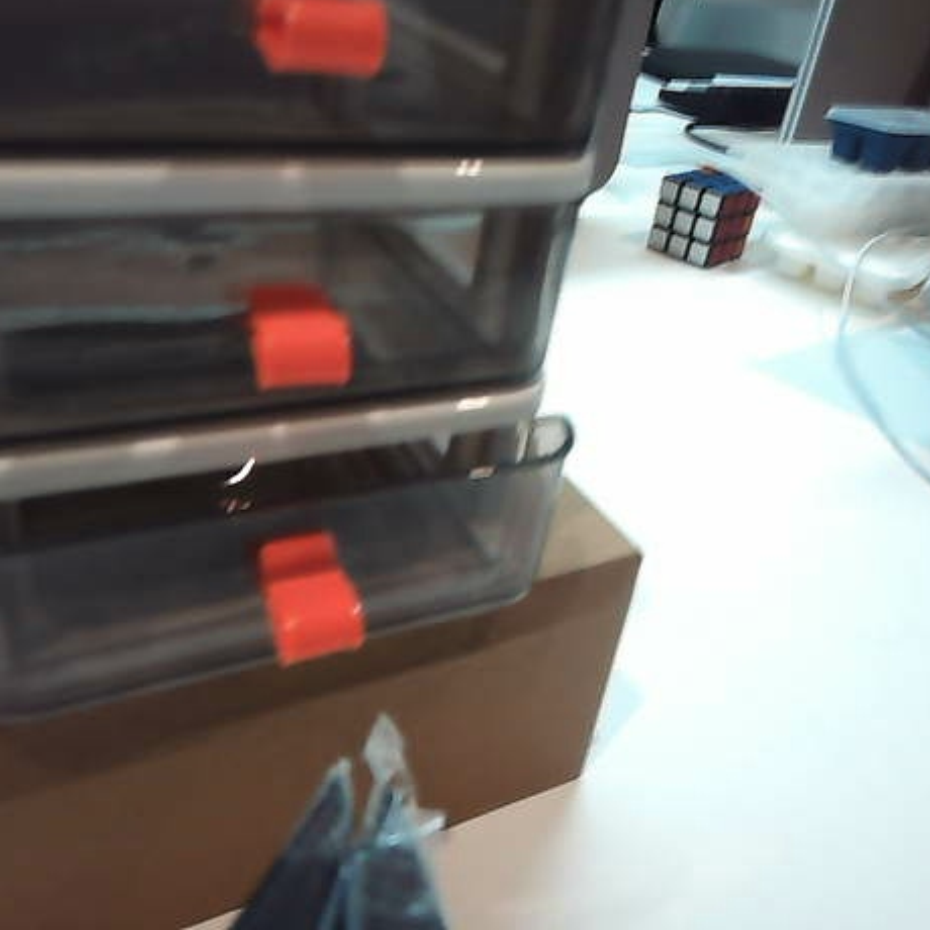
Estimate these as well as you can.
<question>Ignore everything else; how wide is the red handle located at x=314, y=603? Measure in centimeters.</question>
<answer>1.8</answer>
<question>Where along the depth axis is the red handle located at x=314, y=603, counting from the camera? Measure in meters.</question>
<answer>0.183</answer>
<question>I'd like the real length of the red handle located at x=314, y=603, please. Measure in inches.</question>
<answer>1.0</answer>
